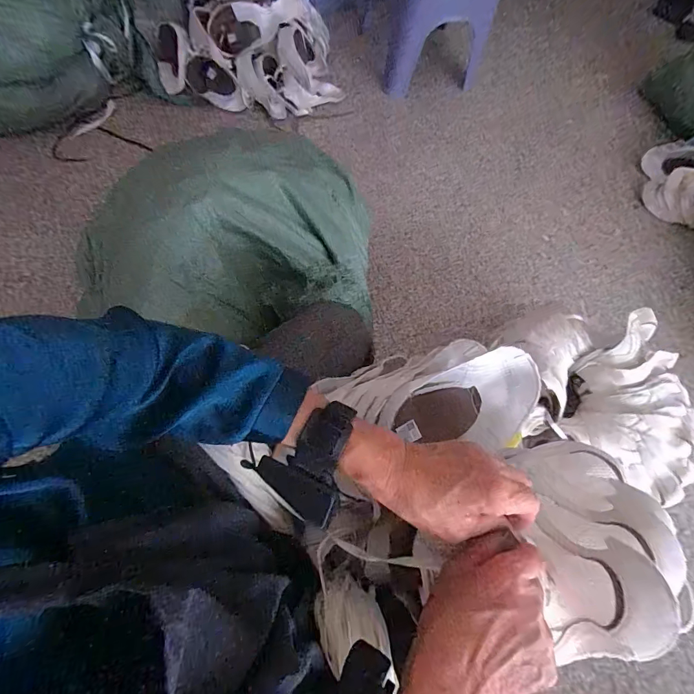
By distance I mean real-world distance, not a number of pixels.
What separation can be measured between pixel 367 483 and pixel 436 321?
2.556 ft

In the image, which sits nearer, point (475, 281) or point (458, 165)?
point (475, 281)

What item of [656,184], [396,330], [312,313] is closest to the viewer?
[312,313]

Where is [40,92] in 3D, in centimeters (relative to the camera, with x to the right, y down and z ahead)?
(-92.3, -76.9, 108.4)

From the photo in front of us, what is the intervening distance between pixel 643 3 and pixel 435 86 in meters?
1.371

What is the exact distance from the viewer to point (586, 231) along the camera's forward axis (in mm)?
1156

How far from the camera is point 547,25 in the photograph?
1.744m

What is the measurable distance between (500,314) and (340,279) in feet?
1.854

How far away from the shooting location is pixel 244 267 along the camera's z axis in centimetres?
59.4

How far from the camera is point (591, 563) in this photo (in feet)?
1.035

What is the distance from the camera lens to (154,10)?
114.0 centimetres

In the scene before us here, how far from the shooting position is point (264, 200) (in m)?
0.610

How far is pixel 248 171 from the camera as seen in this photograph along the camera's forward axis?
1.978ft

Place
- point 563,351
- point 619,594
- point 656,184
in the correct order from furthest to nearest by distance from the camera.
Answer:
point 656,184 → point 563,351 → point 619,594

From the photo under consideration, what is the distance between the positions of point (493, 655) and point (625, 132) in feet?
5.523

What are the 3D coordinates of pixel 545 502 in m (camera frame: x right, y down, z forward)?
(0.193, 0.149, 0.379)

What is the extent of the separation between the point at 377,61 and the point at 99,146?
3.140 ft

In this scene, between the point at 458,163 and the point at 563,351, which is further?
the point at 458,163

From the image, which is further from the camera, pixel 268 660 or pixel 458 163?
pixel 458 163

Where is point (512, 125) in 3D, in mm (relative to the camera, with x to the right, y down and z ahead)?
(574, -773, 1279)

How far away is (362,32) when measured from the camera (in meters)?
1.279

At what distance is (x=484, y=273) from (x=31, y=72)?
1.441 m

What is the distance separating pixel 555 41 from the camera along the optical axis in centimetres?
176.2
